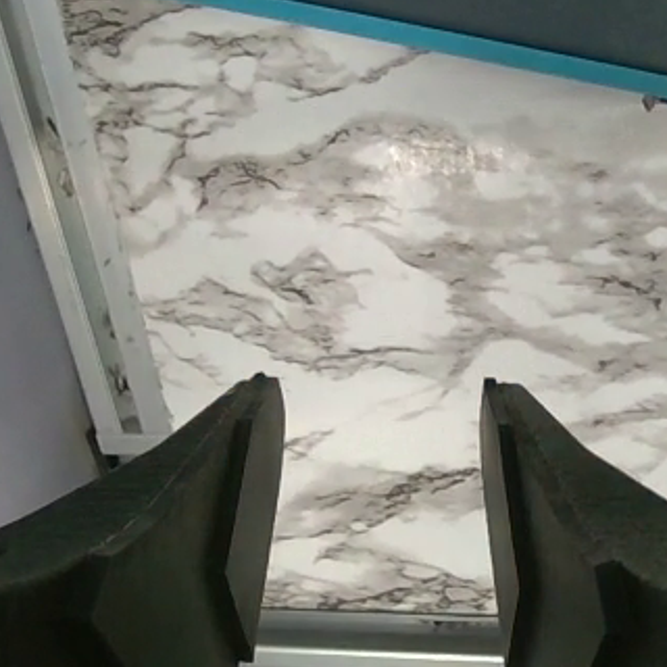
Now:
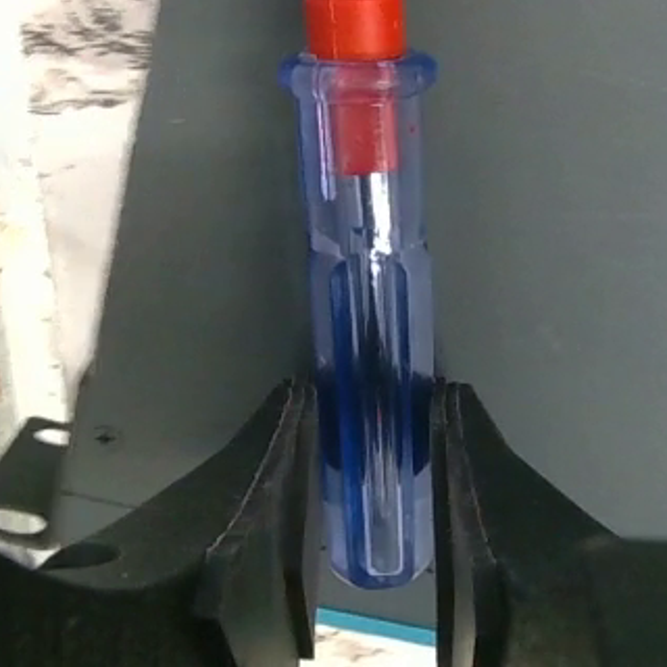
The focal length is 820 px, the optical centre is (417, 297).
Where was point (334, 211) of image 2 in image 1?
out of view
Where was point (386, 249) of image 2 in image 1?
out of view
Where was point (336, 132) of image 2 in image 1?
out of view
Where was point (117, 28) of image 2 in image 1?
out of view
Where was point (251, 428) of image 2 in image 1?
on the gripper
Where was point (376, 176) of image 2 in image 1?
out of view
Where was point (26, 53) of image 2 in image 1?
out of view
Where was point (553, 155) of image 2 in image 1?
out of view
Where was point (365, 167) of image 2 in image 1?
out of view
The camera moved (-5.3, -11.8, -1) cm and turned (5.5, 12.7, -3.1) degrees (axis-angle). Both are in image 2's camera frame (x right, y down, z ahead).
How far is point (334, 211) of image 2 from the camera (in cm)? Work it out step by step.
Same point in image 1: out of view, so can't triangulate
Depth by eye ~ 12.5 cm
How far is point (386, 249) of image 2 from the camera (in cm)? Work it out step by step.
Same point in image 1: out of view, so can't triangulate
Depth by eye ~ 12.7 cm
